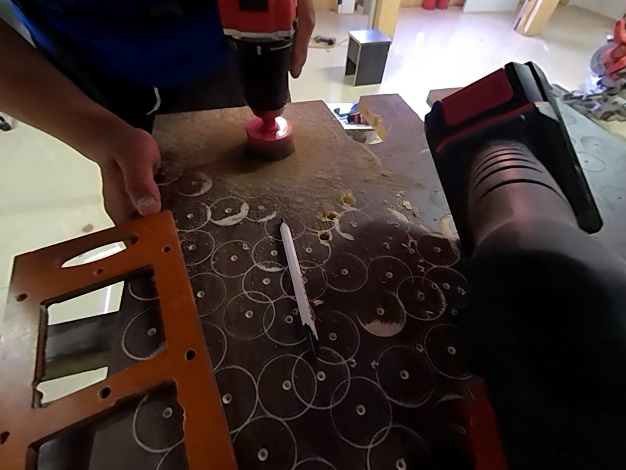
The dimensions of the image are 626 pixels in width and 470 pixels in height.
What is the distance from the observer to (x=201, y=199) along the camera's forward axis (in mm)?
271

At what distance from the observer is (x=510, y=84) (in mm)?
174

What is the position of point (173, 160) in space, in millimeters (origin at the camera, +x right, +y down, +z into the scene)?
(-143, -76, 304)

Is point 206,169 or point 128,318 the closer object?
point 128,318

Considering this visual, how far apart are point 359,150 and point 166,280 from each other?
230mm

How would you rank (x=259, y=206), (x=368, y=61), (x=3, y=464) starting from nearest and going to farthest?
1. (x=3, y=464)
2. (x=259, y=206)
3. (x=368, y=61)

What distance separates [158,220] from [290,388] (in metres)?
0.166

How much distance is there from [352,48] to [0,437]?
2.701 meters

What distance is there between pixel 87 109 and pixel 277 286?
0.255m

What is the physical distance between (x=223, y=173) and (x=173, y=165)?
0.055 meters

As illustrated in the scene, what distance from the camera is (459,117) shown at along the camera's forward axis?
0.189 metres

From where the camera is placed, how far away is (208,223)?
253 millimetres

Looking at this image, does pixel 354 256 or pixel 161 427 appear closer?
pixel 161 427

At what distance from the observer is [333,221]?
25.7 centimetres

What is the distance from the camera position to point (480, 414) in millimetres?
166

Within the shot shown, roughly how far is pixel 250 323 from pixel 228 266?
5.0 centimetres

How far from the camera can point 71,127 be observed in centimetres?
27.4

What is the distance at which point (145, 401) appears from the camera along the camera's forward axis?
167 millimetres

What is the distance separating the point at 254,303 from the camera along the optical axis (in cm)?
20.6

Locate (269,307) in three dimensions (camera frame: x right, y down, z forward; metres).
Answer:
(-0.030, 0.050, 0.206)

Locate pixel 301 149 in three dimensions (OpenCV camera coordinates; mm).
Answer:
(-13, -94, 323)

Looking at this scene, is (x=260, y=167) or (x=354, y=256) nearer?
(x=354, y=256)

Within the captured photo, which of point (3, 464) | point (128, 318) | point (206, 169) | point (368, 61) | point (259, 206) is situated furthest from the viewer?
point (368, 61)
